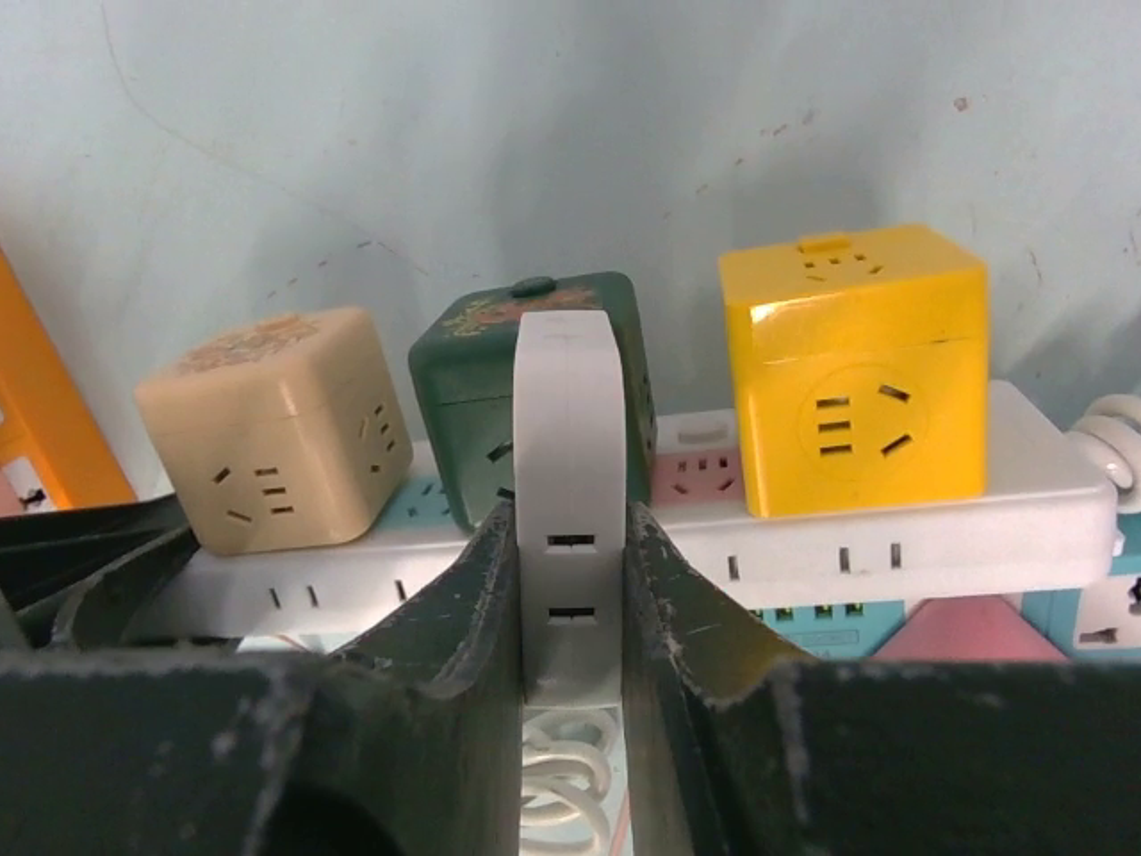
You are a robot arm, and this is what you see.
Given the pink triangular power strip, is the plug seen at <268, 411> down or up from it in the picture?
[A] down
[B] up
[B] up
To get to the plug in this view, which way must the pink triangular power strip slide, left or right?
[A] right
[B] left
[B] left
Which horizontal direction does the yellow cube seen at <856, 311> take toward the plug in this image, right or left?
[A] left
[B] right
[A] left
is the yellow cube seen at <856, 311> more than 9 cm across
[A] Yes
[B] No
[B] No
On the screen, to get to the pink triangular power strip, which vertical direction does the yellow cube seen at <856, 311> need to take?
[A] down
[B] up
[A] down
